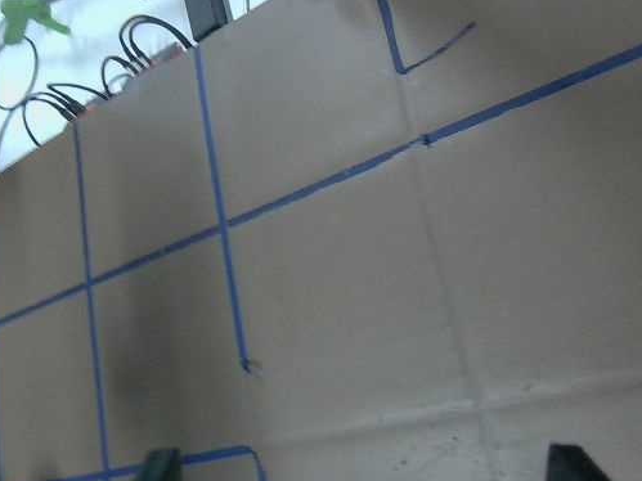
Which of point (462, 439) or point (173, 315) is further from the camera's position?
point (173, 315)

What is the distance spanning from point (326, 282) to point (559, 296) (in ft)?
0.81

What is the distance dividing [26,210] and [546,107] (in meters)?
0.73

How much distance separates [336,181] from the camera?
653 millimetres

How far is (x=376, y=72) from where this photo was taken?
2.098ft

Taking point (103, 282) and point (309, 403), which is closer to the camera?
point (309, 403)

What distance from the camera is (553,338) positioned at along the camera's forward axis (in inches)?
19.51

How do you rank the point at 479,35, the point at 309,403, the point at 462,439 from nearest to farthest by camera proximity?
1. the point at 462,439
2. the point at 479,35
3. the point at 309,403

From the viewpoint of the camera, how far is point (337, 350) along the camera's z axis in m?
0.63

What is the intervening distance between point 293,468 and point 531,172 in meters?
0.39

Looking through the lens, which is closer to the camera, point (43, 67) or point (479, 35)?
point (479, 35)

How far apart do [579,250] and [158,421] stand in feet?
1.74

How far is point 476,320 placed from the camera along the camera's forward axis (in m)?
0.54

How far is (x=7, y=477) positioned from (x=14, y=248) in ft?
1.07

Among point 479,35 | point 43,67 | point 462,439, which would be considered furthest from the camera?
point 43,67

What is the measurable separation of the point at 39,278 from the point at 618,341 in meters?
0.74

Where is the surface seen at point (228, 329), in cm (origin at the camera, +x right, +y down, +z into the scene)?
(-11.0, 10.6, 71.1)

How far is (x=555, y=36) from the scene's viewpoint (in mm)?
526

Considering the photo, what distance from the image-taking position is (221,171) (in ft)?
2.37

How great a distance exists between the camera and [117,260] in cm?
78.4

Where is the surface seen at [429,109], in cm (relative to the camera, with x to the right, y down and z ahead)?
(10.9, -13.2, 60.6)

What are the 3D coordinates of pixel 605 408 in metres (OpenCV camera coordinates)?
(0.220, 0.130, 0.464)

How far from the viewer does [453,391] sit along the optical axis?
1.807ft
